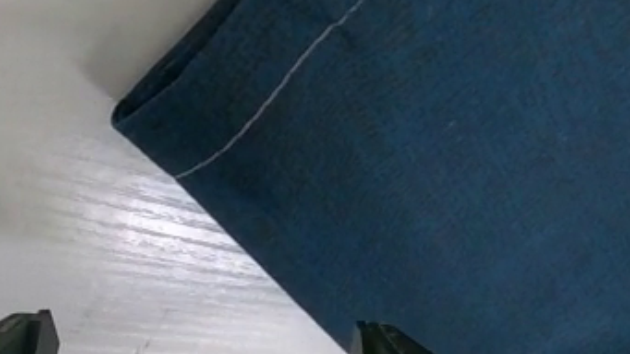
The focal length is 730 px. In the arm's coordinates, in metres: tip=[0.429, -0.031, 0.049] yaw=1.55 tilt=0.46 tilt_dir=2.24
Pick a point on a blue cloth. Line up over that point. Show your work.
Blue cloth: at (499, 107)
Where the gripper would land: (151, 246)
Gap right in the picture ≈ 0.094 m
Gap up in the picture ≈ 0.024 m
Picture right, in the arm's axes = (cos(yaw), sin(yaw)) = (cos(1.55), sin(1.55)) = (0.021, 1.000)
Picture up, in the arm's axes = (-sin(yaw), cos(yaw)) = (-1.000, 0.021)
Move = gap right · picture right + gap up · picture up = 0.094 · (0.021, 1.000) + 0.024 · (-1.000, 0.021) = (-0.022, 0.095) m
Goal = tip + move = (0.429, -0.031) + (-0.022, 0.095) = (0.407, 0.064) m
Length of the move = √((-0.022)² + 0.095²) = 0.098 m
Lined up to begin with (within 0.02 m)? 0.098 ≥ 0.02, so no
